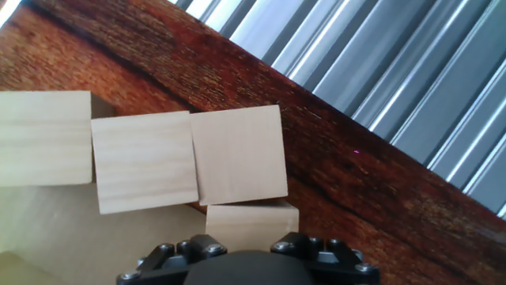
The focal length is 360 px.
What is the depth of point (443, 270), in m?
0.307
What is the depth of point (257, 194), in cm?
23.2
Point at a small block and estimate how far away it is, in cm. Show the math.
Position in the image: (238, 134)
Edge pixels: (234, 109), (244, 200)
Apparent size = √((244 - 234)² + (200 - 109)²) = 92 px
Actual size ≈ 5.9 cm
Distance = focal length × actual size / apparent size = 360 × 5.9 / 92 = 23.1 cm
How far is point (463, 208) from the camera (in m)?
0.306
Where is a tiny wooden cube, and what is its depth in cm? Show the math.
Position in the image: (44, 117)
Edge pixels: (46, 92), (46, 184)
Apparent size = 184 - 92 = 92 px
Actual size ≈ 5.6 cm
Distance = focal length × actual size / apparent size = 360 × 5.6 / 92 = 21.9 cm
